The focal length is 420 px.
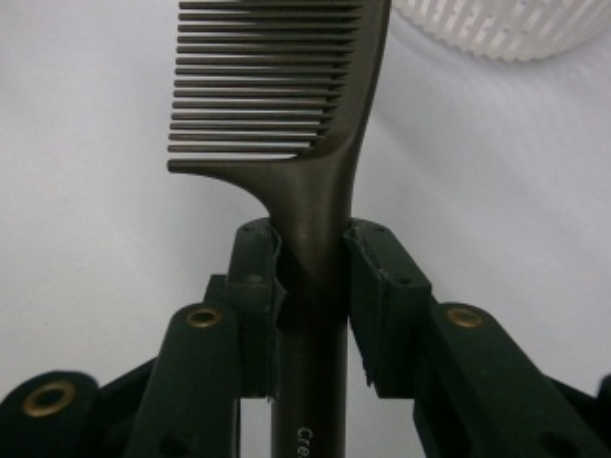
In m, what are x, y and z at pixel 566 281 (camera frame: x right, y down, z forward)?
(0.100, 0.020, 0.167)

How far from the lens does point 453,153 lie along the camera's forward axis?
18.2cm

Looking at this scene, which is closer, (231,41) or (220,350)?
(220,350)

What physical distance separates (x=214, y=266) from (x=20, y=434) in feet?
0.40

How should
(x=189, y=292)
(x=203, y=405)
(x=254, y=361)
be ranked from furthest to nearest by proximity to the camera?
(x=189, y=292)
(x=254, y=361)
(x=203, y=405)

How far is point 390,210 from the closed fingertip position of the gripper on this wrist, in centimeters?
7.2

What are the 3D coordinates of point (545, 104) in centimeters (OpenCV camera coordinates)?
(10.5, -5.5, 18.9)

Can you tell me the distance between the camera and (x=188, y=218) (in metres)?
0.17

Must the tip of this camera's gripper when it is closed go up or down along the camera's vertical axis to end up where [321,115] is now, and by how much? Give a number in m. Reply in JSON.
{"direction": "up", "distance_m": 0.029}

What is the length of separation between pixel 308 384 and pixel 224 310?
0.03m

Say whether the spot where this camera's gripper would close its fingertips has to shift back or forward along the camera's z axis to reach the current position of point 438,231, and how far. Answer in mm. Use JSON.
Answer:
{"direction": "forward", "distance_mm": 60}

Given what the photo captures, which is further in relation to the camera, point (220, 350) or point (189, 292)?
point (189, 292)

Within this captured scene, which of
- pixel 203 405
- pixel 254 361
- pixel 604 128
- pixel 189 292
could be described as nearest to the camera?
pixel 203 405

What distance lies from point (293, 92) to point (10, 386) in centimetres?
16.0

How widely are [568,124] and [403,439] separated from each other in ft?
0.48

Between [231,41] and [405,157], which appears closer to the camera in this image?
[231,41]

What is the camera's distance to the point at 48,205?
0.17 meters

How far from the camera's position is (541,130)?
0.18m

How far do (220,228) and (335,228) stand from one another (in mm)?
96

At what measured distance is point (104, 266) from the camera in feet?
0.55

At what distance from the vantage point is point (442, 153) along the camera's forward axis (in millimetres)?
182

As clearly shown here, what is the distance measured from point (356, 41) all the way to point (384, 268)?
0.05 m

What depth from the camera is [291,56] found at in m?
0.09

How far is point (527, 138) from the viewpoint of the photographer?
0.605 ft

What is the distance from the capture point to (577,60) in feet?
0.64

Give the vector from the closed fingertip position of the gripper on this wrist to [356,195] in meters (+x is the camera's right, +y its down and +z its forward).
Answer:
(0.020, -0.020, 0.064)

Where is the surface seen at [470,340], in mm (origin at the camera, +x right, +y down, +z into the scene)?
(25, 17, 64)
